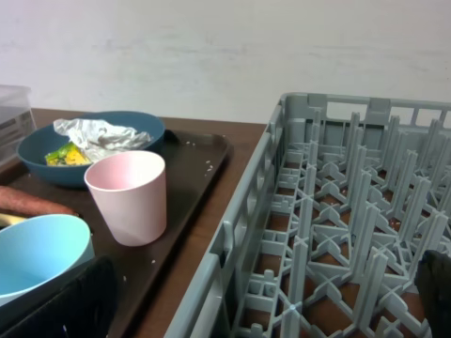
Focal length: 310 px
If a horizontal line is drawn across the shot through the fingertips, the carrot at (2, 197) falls above it.
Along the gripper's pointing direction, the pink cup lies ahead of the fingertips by 9.0 inches.
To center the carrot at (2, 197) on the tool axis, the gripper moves 12.3 inches left and 4.4 inches down.
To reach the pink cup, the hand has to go left.
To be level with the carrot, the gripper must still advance 9.4 inches.
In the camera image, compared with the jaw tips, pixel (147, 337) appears lower.
